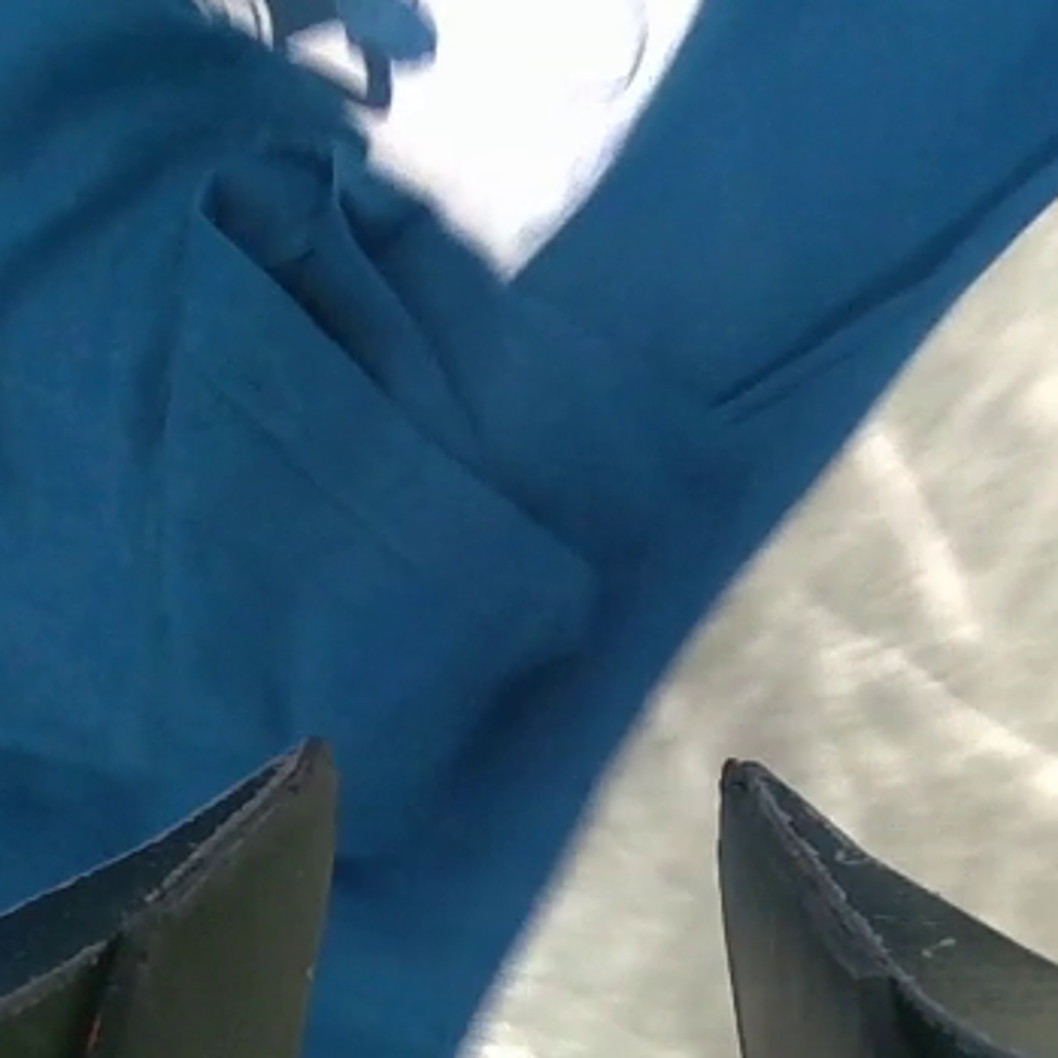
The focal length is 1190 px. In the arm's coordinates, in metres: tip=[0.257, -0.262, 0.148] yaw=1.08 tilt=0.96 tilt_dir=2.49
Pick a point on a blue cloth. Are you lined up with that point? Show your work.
Blue cloth: pixel (86, 444)
Where the gripper would land if lowered vertically: (423, 747)
Error right in the image: about -0.074 m
Error up in the image: about 0.064 m
Image right, in the arm's axes = (cos(yaw), sin(yaw)) = (cos(1.08), sin(1.08)) = (0.471, 0.882)
Image up, in the arm's axes = (-sin(yaw), cos(yaw)) = (-0.882, 0.471)
Move = error right * image right + error up * image up = -0.074 * (0.471, 0.882) + 0.064 * (-0.882, 0.471) = (-0.091, -0.035) m
New position = tip + move = (0.257, -0.262) + (-0.091, -0.035) = (0.166, -0.297) m
Distance to move = sqrt((-0.091)^2 + (-0.035)^2) = 0.097 m
Lined up (within 0.02 m)? 0.097 >= 0.02, so no
